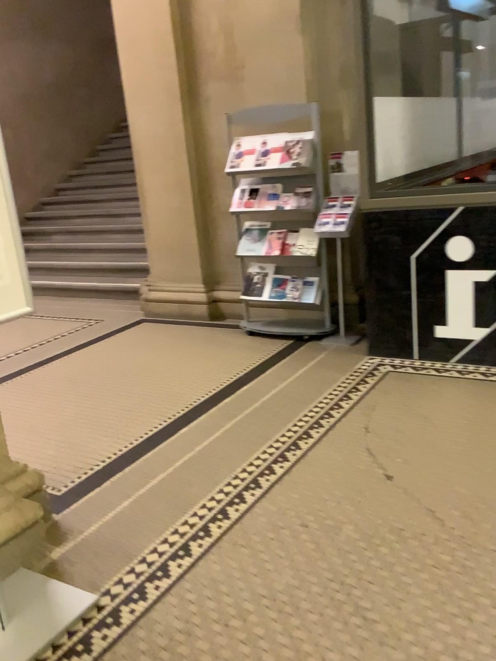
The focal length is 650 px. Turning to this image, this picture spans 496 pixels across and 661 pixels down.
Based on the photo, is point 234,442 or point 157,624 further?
point 234,442

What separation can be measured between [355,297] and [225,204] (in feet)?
4.05

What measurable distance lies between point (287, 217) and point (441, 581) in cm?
291

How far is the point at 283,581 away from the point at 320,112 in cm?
343

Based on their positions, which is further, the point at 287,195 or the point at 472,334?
the point at 287,195

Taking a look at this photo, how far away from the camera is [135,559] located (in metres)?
2.31

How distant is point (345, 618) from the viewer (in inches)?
76.3

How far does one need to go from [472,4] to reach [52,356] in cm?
377

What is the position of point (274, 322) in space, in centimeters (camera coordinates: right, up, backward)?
(20, 6, -485)

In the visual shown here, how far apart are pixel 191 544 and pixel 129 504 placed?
43 centimetres

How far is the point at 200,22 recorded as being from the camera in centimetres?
494

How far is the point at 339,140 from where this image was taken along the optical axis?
4.66 metres

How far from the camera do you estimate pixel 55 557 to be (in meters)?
2.36

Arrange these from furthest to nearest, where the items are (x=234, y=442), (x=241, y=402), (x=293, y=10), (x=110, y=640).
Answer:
1. (x=293, y=10)
2. (x=241, y=402)
3. (x=234, y=442)
4. (x=110, y=640)

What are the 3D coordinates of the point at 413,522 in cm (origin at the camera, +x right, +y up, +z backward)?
(60, -69, -237)

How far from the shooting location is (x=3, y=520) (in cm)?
218

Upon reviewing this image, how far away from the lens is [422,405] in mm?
3367

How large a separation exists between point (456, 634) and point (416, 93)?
159 inches

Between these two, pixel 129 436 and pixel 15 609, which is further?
pixel 129 436

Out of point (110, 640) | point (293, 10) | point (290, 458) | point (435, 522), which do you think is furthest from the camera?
point (293, 10)

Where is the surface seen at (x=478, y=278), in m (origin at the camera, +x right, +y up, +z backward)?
(1.28, 0.29, -3.67)

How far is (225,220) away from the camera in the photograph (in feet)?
16.2

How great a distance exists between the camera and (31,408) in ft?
12.5
